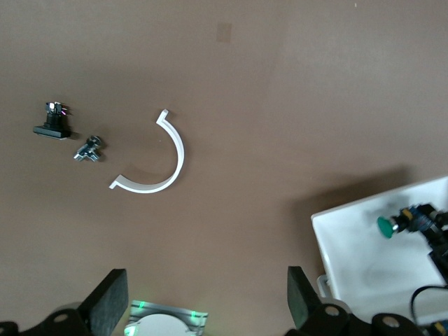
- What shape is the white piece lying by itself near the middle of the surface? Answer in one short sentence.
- It is a curved arc, like a crescent or a letter C facing left.
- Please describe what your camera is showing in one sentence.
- A brown surface holds two small dark parts and a curved white piece, with a white tray carrying a black device with a green end at the right and dark gripper parts along the bottom.
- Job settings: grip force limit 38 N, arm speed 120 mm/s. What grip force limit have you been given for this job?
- 38 N
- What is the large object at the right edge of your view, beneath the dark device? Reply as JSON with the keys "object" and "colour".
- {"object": "tray", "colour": "white"}
- Is 20 cm more than the distance from the fingertips to the green cap at pixel (384, 226)? Yes or no?
- No
